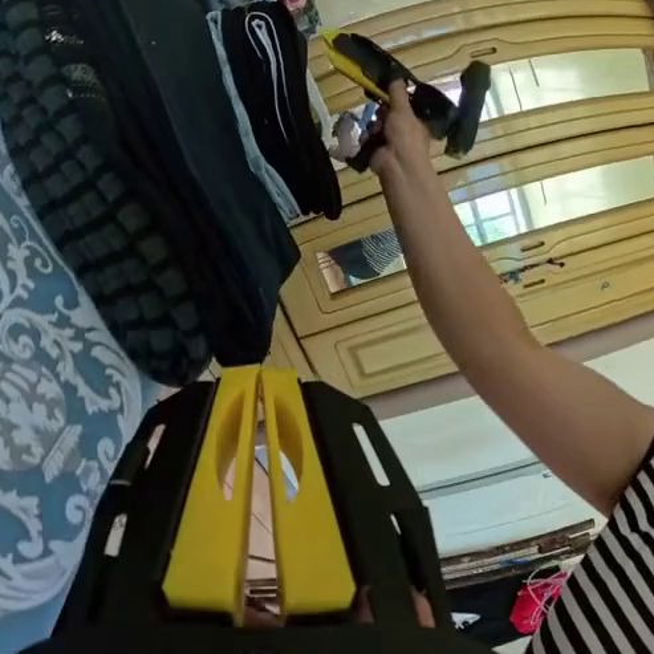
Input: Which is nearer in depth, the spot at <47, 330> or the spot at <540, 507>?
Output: spot at <47, 330>
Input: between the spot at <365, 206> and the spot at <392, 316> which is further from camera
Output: spot at <392, 316>
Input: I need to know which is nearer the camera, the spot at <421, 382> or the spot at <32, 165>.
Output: spot at <32, 165>
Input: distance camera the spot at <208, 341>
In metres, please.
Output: 0.3
